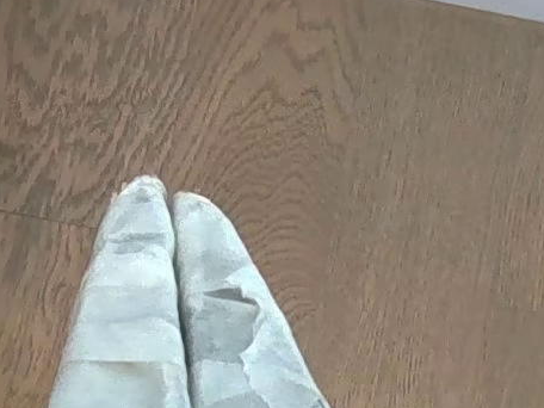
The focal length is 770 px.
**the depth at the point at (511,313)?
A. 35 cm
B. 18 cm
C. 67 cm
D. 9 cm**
C

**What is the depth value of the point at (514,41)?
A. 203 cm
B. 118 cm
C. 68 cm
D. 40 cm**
C

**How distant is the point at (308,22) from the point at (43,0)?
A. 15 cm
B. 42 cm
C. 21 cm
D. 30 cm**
C

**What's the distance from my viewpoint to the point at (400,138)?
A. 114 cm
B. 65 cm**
B

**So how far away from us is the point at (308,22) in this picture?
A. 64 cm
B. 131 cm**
A

